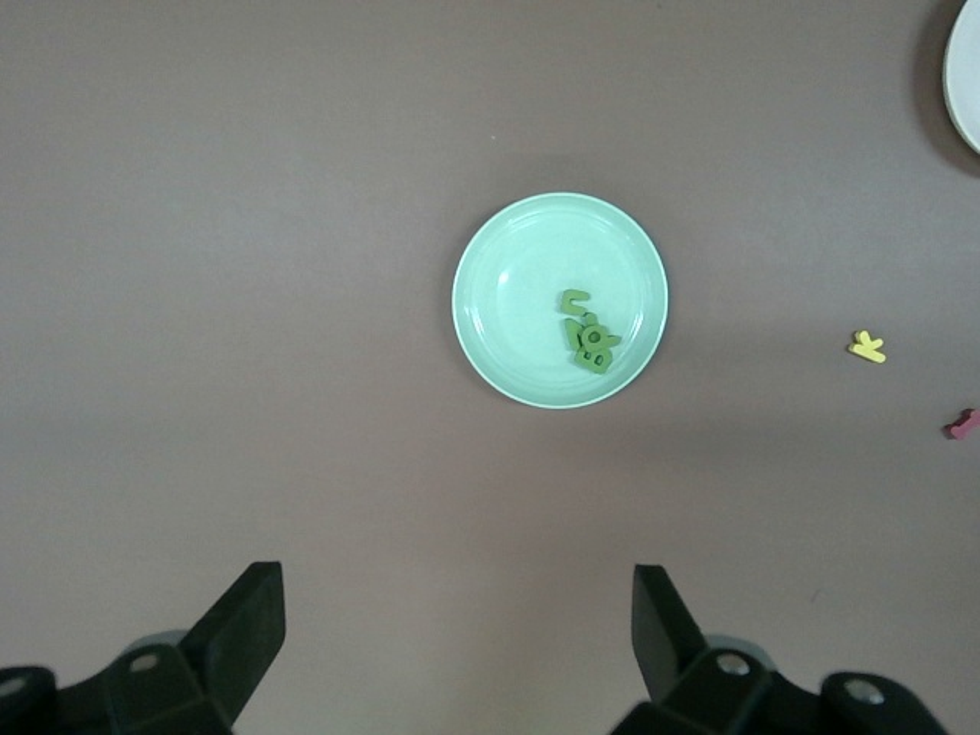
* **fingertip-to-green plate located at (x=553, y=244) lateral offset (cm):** right: 6.5
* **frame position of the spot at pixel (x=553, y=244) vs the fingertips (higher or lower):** higher
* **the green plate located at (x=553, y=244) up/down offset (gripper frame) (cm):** up: 14.9
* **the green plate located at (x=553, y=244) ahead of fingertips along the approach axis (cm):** 41.2
